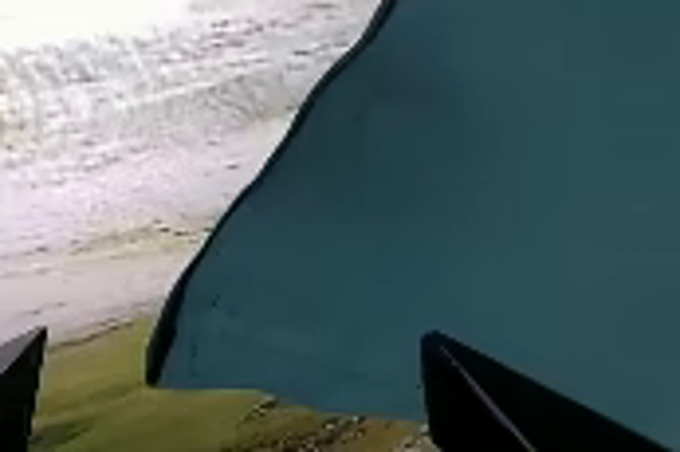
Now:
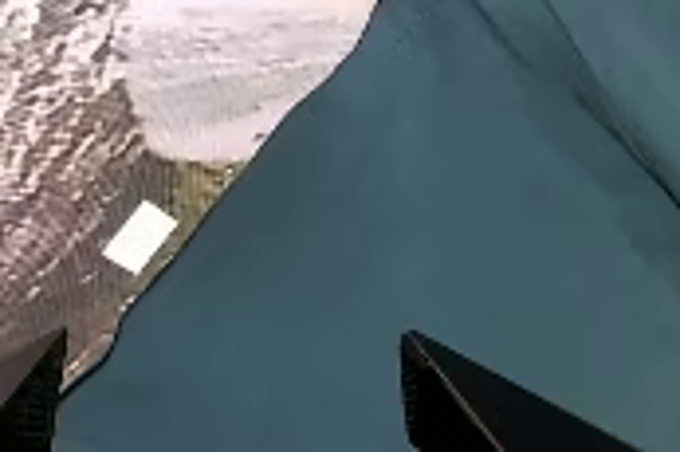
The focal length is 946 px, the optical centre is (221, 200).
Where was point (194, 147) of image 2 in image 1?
moved
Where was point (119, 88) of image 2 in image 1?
moved
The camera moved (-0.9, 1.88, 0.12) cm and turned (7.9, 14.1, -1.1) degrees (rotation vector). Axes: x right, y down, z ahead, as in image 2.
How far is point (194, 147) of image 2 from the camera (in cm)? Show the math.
Same point in image 1: it moved, so can't triangulate
Depth by eye ≈ 25.4 cm
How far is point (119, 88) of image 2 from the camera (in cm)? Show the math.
Same point in image 1: it moved, so can't triangulate
Depth by eye ≈ 23.2 cm
